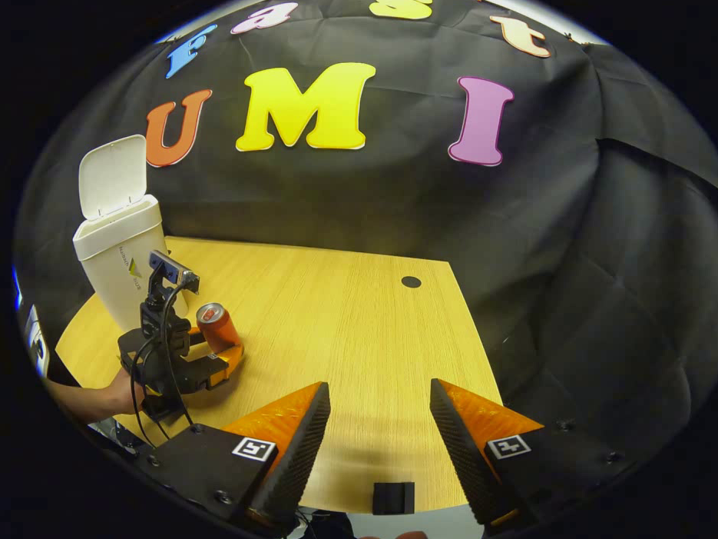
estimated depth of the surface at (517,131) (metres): 0.429
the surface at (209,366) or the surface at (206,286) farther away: surface at (206,286)
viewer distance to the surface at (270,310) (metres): 0.503
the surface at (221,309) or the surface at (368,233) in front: surface at (221,309)
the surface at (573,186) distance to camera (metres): 0.462
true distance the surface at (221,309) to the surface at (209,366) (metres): 0.116
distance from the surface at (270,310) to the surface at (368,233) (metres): 0.349
